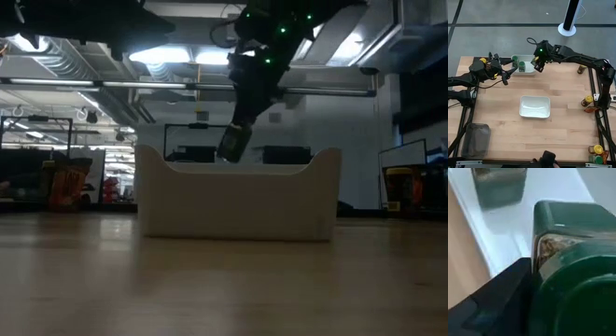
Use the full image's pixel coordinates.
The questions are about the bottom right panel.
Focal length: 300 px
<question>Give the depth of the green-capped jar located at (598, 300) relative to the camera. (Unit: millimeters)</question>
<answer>Roughly 85 millimeters</answer>
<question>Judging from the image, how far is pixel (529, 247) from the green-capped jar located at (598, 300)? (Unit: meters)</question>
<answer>Roughly 0.221 meters</answer>
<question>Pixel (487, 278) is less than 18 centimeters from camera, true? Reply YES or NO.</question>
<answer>NO</answer>
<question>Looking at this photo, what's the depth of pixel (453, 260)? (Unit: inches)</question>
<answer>Roughly 11.7 inches</answer>
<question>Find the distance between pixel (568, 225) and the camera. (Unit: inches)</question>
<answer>Roughly 4.8 inches</answer>
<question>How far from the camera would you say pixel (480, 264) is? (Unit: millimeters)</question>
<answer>Roughly 299 millimeters</answer>
